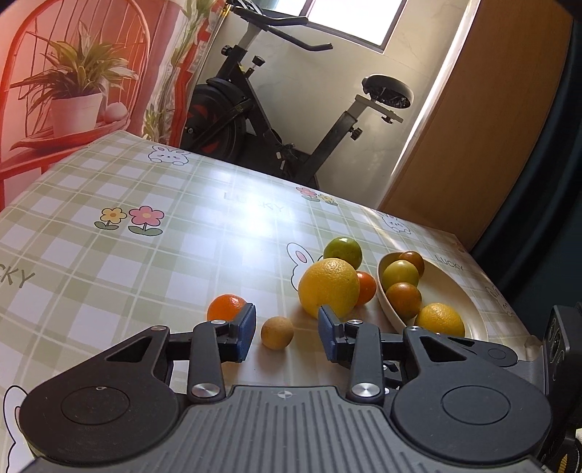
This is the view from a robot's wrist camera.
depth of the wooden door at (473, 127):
0.526 metres
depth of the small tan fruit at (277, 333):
0.193 metres
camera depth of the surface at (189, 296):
0.212 metres
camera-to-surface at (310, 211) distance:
0.419 metres
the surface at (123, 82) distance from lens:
0.457 metres
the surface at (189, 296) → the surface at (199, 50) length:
1.041 metres
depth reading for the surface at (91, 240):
0.209 metres
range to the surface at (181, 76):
0.831 metres
